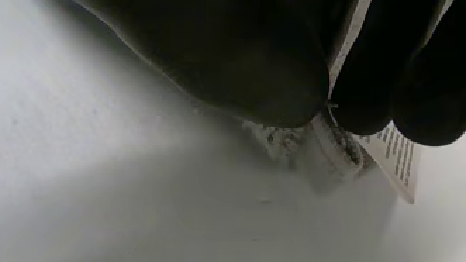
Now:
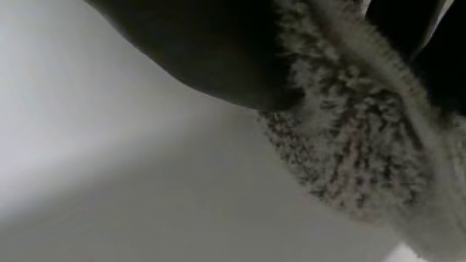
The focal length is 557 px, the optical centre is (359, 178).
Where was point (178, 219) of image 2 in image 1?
[225, 250]
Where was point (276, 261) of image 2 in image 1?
out of view
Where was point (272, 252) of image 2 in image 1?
out of view
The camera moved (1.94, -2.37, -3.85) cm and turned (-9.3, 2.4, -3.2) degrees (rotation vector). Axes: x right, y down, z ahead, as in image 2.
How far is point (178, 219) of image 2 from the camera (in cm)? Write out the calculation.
In image 1: (225, 250)
Lens distortion: small
With the camera's turn undone = (225, 250) rotated by (9.3, -2.4, 3.2) degrees = (200, 151)
Parallax in y = 151 - 219 = -68 px
Pixels from centre = 151 - 178 = -27 px
Depth = (focal length × move down - pixels from centre × move ahead) / parallax = (557 × (-2.37) - (-27) × (-3.85)) / (-68) = (-1320.09 - 103.95) / (-68) = -1424.04 / (-68) = 20.9 cm
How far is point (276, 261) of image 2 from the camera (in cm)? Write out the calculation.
In image 1: out of view, so can't triangulate
Depth by eye ≈ 22.6 cm
